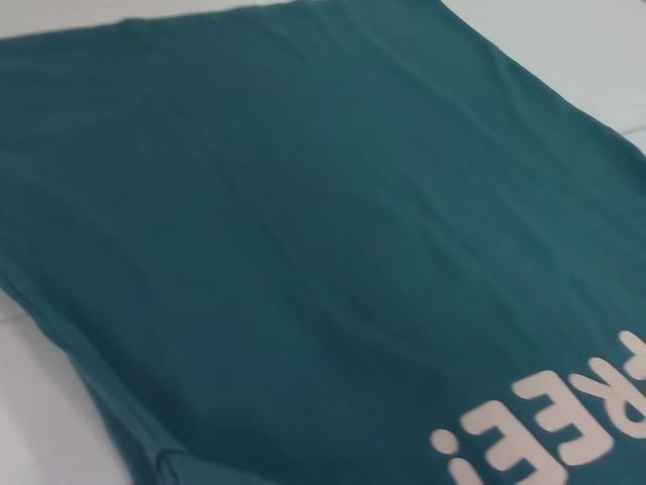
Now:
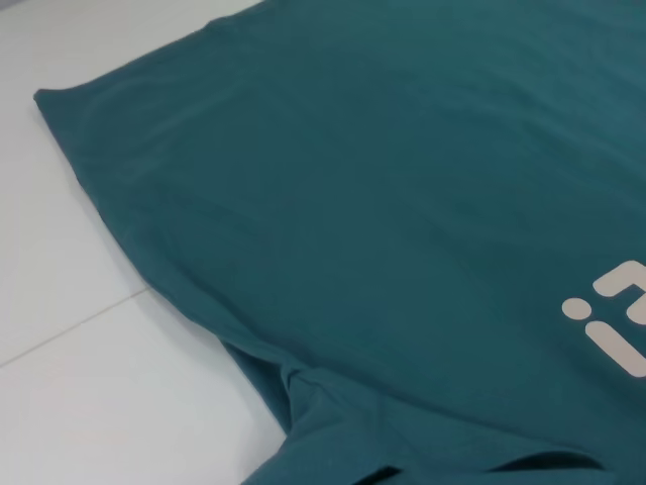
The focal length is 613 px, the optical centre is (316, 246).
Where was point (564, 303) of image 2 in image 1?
[433, 433]
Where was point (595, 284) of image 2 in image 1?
[462, 419]
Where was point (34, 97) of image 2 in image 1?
out of view
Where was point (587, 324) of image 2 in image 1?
[451, 460]
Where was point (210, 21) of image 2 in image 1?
[125, 18]
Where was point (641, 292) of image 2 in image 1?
[500, 435]
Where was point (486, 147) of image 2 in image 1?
[384, 247]
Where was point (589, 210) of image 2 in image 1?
[467, 339]
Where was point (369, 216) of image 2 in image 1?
[264, 293]
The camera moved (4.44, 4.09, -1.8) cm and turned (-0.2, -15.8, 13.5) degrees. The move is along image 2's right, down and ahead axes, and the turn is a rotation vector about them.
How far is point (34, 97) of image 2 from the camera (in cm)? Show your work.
Match in image 1: out of view, so can't triangulate
Estimated depth ~ 56.6 cm
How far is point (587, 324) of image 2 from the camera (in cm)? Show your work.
Match in image 1: (451, 460)
Lens distortion: small
Without the rotation = (451, 460) rotated by (0.2, 15.8, -13.5) degrees = (698, 420)
Shift in x = 698 - 587 = 111 px
Pixels from centre = 698 - 316 = 382 px
Depth = (focal length * move right - pixels from centre * move ahead) / shift = (613 * 4.44 - 382 * (-1.8)) / 111 = (2721.72 - (-687.6)) / 111 = 3409.32 / 111 = 30.7 cm
